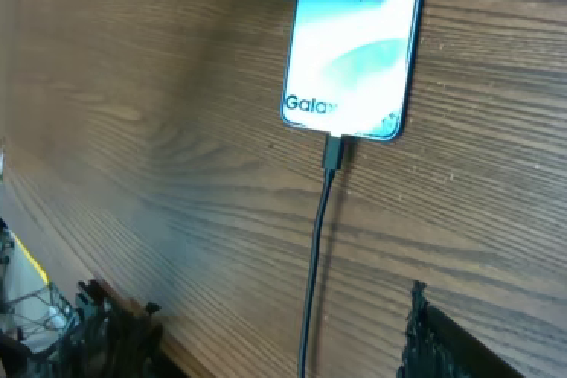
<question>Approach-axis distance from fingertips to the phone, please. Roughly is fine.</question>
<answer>0.23 m</answer>
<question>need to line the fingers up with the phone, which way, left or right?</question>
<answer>right</answer>
